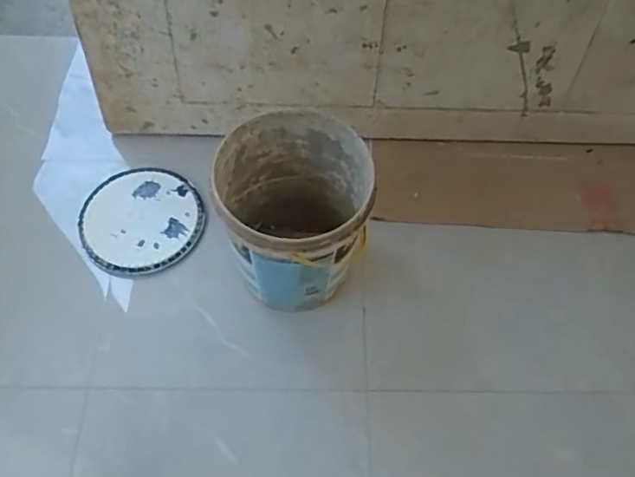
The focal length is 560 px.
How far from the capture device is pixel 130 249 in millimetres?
1357

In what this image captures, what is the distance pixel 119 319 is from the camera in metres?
1.286

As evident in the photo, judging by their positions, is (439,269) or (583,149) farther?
(583,149)

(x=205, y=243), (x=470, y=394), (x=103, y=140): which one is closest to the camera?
(x=470, y=394)

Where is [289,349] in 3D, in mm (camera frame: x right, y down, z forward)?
(-63, 251, 1261)

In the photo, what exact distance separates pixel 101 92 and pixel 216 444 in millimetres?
929

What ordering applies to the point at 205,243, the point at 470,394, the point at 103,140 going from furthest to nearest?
the point at 103,140, the point at 205,243, the point at 470,394

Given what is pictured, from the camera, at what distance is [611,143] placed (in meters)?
1.557

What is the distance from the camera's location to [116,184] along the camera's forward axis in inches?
56.96

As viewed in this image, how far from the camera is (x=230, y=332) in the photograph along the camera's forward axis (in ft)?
4.200

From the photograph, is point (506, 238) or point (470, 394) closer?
point (470, 394)

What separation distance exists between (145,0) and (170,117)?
1.062 feet

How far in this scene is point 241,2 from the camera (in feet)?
4.161

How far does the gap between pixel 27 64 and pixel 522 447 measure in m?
1.712

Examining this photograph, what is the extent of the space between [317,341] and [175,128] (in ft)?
2.325

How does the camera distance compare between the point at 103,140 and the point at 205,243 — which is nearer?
the point at 205,243

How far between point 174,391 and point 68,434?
0.752 ft

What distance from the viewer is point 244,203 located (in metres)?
1.304

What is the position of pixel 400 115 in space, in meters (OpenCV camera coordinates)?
(0.222, -0.327, 1.485)

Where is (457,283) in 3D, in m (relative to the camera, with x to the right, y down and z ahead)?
(0.342, 0.109, 1.357)

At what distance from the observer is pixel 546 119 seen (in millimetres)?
1508

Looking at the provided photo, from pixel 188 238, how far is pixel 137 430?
45.8 centimetres

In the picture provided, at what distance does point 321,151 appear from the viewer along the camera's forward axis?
120.4cm
